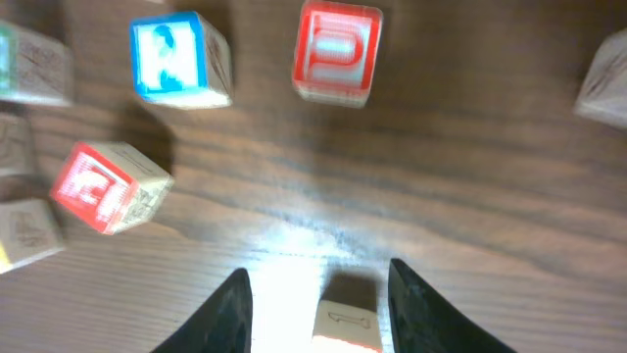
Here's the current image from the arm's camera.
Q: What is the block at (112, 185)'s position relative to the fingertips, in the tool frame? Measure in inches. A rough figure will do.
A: Travel 3 inches left, 0 inches up and 2 inches forward.
